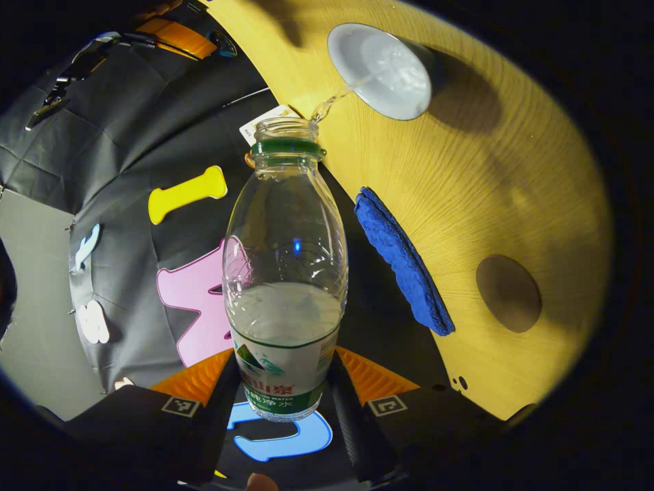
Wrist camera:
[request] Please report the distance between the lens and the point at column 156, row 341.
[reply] about 431 millimeters
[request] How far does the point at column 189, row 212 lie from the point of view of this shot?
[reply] about 559 millimeters
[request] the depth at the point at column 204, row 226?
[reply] about 544 millimeters
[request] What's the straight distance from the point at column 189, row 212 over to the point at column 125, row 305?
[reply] about 423 millimeters
